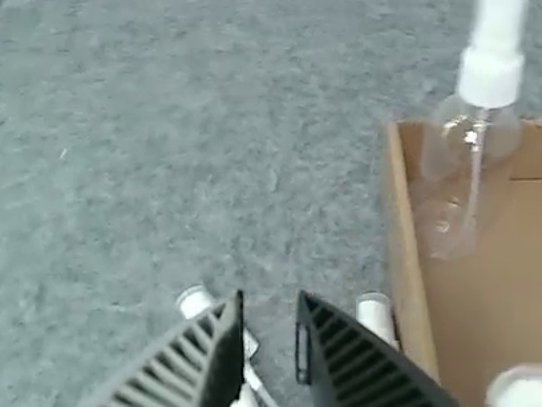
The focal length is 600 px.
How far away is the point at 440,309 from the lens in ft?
1.056

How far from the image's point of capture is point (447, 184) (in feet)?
1.067

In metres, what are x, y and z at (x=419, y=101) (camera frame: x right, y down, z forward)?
(0.104, -0.071, 0.416)

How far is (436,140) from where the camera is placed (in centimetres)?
30.5

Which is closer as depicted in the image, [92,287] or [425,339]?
[425,339]

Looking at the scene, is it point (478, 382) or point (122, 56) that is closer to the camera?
point (478, 382)

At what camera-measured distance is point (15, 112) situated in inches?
16.36

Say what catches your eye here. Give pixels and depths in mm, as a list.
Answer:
- box (403, 242): 301 mm

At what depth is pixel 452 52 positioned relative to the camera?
0.444 metres

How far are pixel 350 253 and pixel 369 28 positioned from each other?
203 mm

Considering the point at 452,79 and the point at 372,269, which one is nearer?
the point at 372,269

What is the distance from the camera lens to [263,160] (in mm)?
386

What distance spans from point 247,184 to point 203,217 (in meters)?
0.035

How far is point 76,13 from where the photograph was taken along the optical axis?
0.474m

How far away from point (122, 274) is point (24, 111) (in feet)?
0.496

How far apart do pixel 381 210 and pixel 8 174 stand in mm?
231

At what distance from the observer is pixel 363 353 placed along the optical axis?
0.108 meters

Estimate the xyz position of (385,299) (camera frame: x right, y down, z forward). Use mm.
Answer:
(62, 52, 321)
